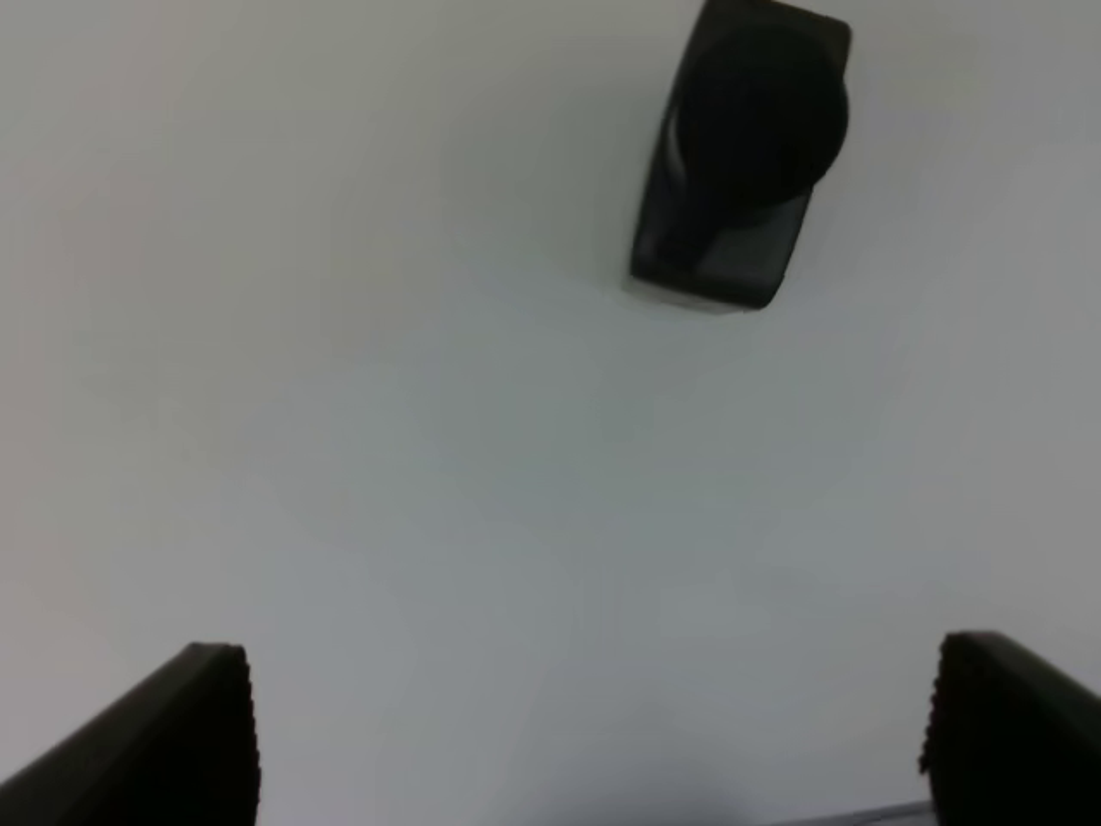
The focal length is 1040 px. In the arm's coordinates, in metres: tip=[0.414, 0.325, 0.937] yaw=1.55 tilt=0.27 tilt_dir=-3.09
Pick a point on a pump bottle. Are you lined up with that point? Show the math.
Pump bottle: at (740, 155)
Where the gripper would land: (580, 419)
Gap right in the picture ≈ 0.031 m
Gap up in the picture ≈ 0.069 m
Picture right, in the arm's axes = (cos(yaw), sin(yaw)) = (cos(1.55), sin(1.55)) = (0.021, 1.000)
Picture up, in the arm's axes = (-sin(yaw), cos(yaw)) = (-1.000, 0.021)
Move = gap right * picture right + gap up * picture up = 0.031 * (0.021, 1.000) + 0.069 * (-1.000, 0.021) = (-0.068, 0.032) m
Goal = tip + move = (0.414, 0.325) + (-0.068, 0.032) = (0.346, 0.357) m
Length of the move = sqrt((-0.068)^2 + 0.032^2) = 0.075 m
Lined up (within 0.02 m)? 0.075 >= 0.02, so no
